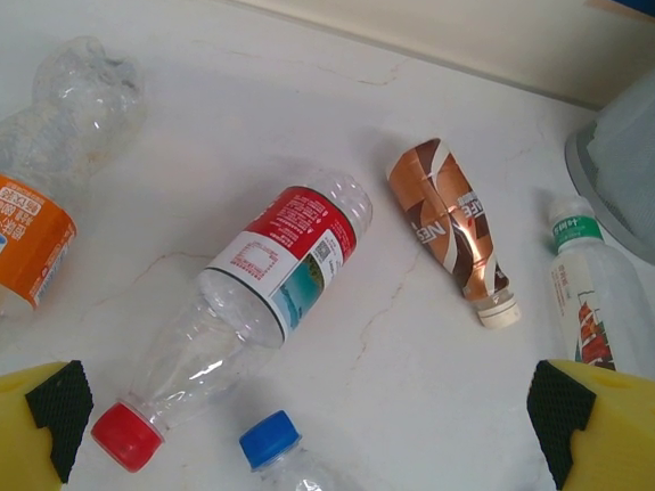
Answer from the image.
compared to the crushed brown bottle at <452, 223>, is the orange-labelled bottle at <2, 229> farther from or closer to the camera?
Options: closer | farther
closer

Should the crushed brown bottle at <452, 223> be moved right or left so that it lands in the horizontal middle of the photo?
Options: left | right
left

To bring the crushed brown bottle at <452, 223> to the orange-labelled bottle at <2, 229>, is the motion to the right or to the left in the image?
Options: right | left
left

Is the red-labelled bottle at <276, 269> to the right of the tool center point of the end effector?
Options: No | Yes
No

